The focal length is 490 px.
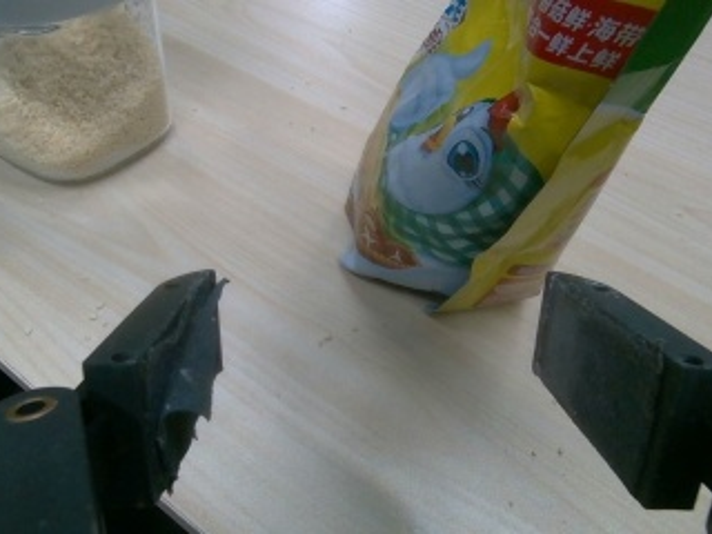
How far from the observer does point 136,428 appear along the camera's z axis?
0.064m

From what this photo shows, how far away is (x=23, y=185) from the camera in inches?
7.71

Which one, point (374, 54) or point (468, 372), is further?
point (374, 54)

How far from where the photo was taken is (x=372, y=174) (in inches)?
6.35

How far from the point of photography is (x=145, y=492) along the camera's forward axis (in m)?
0.065

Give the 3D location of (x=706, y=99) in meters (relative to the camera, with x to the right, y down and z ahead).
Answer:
(0.239, -0.115, 0.340)

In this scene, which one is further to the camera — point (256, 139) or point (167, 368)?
point (256, 139)

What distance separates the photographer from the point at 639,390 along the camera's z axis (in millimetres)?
74

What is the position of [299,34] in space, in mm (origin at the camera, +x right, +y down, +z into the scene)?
(-37, -151, 312)

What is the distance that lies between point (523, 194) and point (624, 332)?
0.044 m

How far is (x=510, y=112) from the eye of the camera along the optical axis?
0.343ft

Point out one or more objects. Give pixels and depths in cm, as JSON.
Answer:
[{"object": "pouch", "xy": [486, 156], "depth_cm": 11.2}, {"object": "jar", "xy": [67, 101], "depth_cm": 17.9}]

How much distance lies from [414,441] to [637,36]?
121 mm

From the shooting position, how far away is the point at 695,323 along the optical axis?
0.206 metres

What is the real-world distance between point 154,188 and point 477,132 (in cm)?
14.8

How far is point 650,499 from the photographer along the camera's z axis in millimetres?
73

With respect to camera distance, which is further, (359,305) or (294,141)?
(294,141)
